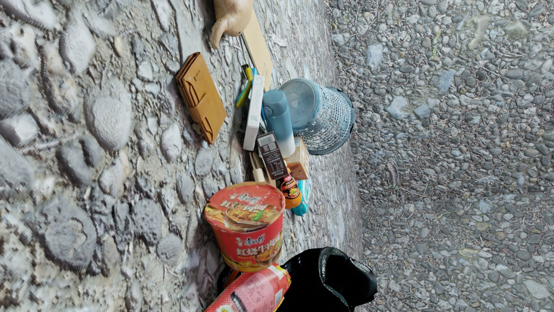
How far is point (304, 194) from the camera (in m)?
1.214
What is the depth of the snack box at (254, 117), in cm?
89.4
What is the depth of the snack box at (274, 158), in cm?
93.4
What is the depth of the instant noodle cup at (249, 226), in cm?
69.6
